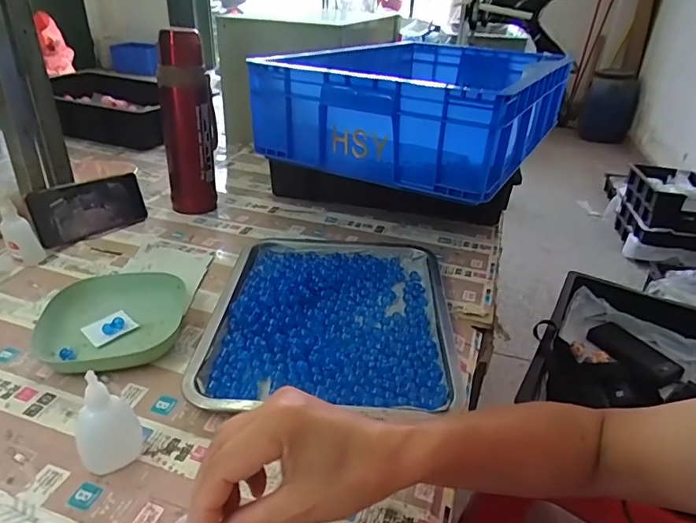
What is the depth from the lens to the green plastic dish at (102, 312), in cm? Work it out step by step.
Edges: (33, 329), (184, 314)
True size parallel to the image plane ≈ 16.6 cm
Size in the image = √((184 − 33)² + (329 − 314)²) = 152 px
Focal length ≈ 490 px
Depth = focal length × true size / size in the image = 490 × 16.6 / 152 = 53.5 cm
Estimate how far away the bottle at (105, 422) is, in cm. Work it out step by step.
Edges: (92, 370), (92, 473)
True size parallel to the image plane ≈ 8.2 cm
Size in the image = 473 − 370 = 103 px
Depth = focal length × true size / size in the image = 490 × 8.2 / 103 = 39.0 cm
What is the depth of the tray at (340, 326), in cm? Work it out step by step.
Edges: (182, 385), (464, 388)
True size parallel to the image plane ≈ 33.0 cm
Size in the image = √((464 − 182)² + (388 − 385)²) = 282 px
Depth = focal length × true size / size in the image = 490 × 33.0 / 282 = 57.3 cm
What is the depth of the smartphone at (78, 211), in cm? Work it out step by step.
Edges: (31, 222), (142, 195)
True size parallel to the image plane ≈ 16.6 cm
Size in the image = √((142 − 31)² + (222 − 195)²) = 114 px
Depth = focal length × true size / size in the image = 490 × 16.6 / 114 = 71.4 cm
